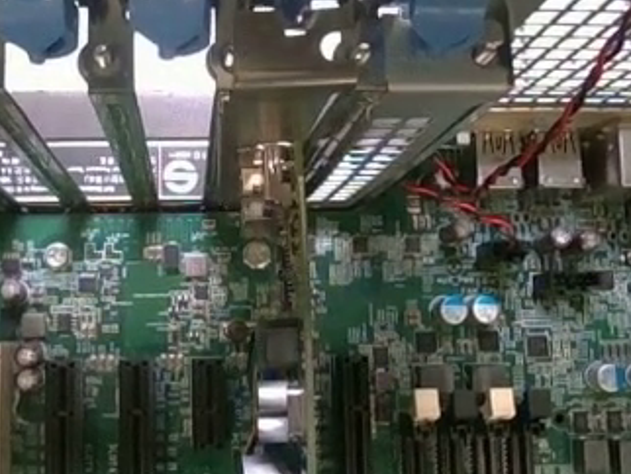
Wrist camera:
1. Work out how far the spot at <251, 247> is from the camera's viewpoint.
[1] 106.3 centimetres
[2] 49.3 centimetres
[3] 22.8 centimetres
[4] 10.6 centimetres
[3]
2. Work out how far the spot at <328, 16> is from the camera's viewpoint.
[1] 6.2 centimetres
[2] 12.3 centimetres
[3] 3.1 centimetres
[2]
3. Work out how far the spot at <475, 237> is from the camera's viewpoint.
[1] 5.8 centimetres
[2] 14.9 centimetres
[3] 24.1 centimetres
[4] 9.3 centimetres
[3]
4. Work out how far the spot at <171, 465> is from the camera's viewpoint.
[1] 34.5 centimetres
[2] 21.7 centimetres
[2]
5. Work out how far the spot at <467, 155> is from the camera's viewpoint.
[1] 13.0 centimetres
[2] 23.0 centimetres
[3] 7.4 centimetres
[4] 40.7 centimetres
[2]
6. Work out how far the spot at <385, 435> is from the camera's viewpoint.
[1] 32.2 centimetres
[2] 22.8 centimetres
[2]
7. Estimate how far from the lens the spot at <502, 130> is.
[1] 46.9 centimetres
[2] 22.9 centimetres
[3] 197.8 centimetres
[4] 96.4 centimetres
[2]
